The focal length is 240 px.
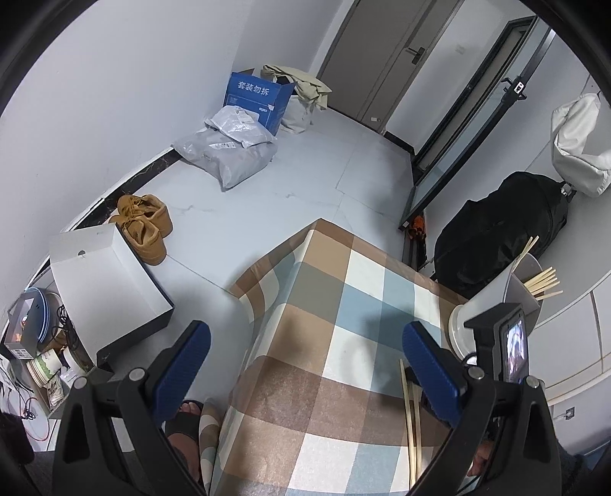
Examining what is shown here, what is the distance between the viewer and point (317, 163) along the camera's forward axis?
1.169 metres

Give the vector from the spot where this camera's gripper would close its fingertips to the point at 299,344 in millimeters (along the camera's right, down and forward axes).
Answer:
(-5, 44, 90)

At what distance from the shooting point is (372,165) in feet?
4.674

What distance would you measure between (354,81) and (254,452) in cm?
240.7

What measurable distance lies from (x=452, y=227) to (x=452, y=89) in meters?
1.823

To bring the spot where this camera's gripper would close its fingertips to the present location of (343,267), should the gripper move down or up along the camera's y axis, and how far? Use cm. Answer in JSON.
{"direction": "up", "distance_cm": 3.0}

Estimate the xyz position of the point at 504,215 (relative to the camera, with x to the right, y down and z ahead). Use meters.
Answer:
(0.486, -0.117, 0.412)

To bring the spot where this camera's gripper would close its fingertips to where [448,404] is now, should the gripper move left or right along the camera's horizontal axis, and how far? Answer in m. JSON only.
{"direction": "right", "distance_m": 0.050}

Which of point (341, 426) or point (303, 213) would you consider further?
point (303, 213)

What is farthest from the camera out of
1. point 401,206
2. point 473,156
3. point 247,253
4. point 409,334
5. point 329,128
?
point 329,128

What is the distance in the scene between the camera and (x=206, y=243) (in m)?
0.677

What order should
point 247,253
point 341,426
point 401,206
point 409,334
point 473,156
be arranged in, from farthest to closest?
point 401,206, point 473,156, point 247,253, point 341,426, point 409,334

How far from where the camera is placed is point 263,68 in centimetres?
98.5

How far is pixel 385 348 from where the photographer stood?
0.835 feet

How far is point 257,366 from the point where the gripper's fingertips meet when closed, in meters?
0.102

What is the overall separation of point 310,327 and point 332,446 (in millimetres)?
126

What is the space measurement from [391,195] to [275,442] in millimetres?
1355

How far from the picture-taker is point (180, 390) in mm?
71

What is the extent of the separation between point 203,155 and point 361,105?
68.72 inches

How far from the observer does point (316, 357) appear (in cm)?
21.9

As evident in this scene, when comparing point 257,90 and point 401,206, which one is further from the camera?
point 401,206

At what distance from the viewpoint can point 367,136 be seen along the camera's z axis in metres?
1.765

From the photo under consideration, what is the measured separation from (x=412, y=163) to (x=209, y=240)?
1.849 m

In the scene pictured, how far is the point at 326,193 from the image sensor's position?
1.044 meters

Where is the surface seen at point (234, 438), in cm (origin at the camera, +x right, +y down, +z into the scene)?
(-5.8, 14.5, 15.0)

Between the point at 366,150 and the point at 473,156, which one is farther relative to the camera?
the point at 366,150

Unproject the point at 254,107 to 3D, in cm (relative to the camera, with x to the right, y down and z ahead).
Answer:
(-23.1, -71.7, 89.4)
